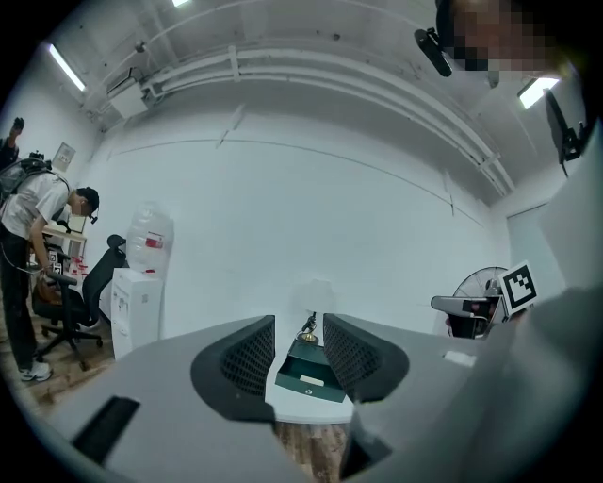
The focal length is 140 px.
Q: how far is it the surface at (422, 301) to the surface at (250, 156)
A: Approximately 1.950m.
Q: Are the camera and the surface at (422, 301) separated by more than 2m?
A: nope
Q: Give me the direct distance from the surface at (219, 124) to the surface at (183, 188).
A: The distance is about 0.873m.
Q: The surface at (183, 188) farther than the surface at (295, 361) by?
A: 0.538m.
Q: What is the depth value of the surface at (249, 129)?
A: The camera is 1.235m from the surface at (249, 129).
